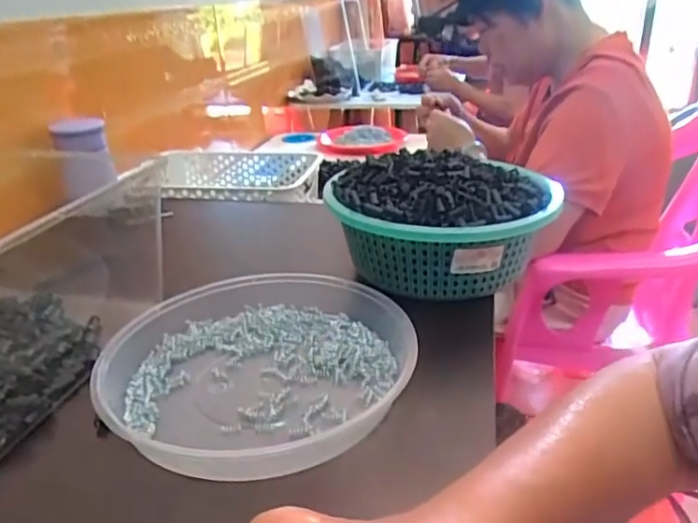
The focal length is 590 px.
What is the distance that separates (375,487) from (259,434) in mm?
89

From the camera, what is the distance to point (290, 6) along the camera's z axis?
2065 millimetres

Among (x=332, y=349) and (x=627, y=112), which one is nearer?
(x=332, y=349)

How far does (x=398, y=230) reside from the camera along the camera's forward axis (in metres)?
0.520

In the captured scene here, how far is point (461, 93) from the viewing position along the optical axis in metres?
2.263

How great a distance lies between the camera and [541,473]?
252mm

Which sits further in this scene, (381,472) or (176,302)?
(176,302)

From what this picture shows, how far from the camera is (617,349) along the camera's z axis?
3.593 feet

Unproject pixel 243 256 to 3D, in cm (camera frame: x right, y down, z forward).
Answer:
(-15.9, -0.8, 90.4)

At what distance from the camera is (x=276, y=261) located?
2.954 ft

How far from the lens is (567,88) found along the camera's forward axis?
92.9 cm

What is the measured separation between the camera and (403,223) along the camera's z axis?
1.730ft

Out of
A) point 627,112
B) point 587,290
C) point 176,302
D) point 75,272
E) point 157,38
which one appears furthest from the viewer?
point 157,38

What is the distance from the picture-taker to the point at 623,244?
1029 mm

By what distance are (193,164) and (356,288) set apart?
2.384ft

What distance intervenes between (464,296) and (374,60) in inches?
86.68

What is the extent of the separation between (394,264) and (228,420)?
0.215m

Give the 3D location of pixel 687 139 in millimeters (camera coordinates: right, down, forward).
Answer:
(725, -262, 1228)

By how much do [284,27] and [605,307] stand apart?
1583 mm

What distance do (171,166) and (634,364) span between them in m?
1.018

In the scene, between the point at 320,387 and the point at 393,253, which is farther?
the point at 393,253

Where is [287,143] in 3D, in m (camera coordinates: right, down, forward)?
(-0.172, -0.331, 1.668)

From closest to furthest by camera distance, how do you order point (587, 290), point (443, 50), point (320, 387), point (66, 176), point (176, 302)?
point (320, 387) < point (176, 302) < point (66, 176) < point (587, 290) < point (443, 50)
